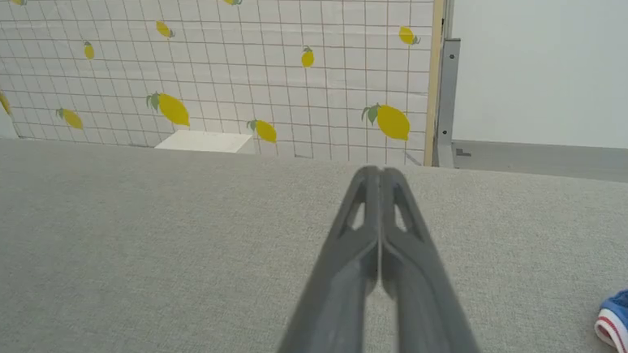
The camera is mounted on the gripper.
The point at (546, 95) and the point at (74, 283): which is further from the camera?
The point at (546, 95).
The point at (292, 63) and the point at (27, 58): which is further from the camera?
The point at (27, 58).
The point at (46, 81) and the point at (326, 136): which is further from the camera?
The point at (46, 81).
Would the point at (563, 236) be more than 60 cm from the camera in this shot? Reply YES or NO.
NO.
